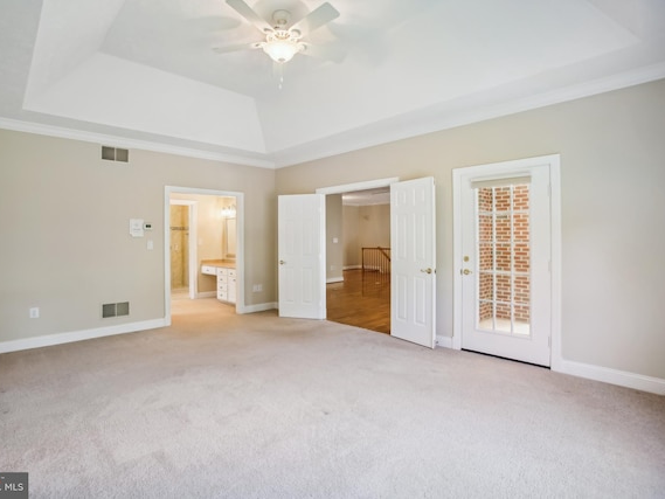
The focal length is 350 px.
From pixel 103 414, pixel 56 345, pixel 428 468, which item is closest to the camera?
pixel 428 468

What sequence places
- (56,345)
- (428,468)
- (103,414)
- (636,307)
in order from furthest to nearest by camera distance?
(56,345) → (636,307) → (103,414) → (428,468)

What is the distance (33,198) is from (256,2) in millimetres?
3647

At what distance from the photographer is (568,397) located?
2988mm

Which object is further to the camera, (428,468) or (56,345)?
(56,345)

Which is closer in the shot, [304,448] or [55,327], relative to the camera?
[304,448]

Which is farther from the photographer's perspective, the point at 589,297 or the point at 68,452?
the point at 589,297

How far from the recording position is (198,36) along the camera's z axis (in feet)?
11.2

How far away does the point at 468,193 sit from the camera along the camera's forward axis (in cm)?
418

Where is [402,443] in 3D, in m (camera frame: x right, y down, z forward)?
(0.45, 1.26, 2.29)

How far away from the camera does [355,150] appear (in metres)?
5.37

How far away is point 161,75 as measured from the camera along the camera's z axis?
4.18 metres

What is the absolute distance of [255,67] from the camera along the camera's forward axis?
159 inches

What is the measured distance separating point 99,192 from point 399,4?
432cm

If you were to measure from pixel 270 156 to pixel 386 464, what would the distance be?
516 centimetres

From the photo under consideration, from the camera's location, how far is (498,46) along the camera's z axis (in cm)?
314

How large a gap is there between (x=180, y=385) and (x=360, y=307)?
4044 mm

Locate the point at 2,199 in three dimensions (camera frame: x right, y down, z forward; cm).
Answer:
(-392, -60, 404)

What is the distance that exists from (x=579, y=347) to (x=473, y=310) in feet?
3.38

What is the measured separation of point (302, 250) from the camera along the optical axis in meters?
5.96

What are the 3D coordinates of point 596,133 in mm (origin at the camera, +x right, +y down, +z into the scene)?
(2438, -1071, 3325)

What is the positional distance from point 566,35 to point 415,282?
9.25 ft

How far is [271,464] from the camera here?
2054 mm
